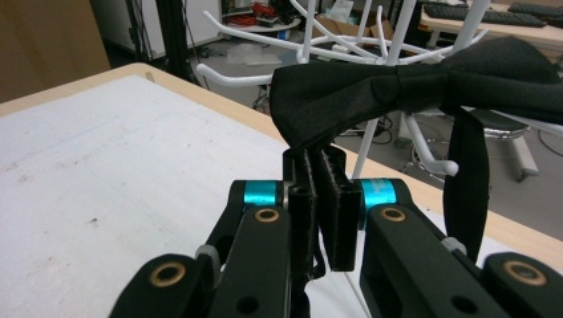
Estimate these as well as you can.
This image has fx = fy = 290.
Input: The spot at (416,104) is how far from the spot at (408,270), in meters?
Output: 0.059 m
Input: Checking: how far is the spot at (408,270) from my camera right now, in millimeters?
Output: 53 mm
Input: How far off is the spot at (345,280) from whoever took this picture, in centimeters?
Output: 27.6 cm
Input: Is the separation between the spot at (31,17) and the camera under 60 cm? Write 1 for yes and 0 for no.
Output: 0
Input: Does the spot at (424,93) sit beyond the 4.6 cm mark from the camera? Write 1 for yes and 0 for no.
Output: 1
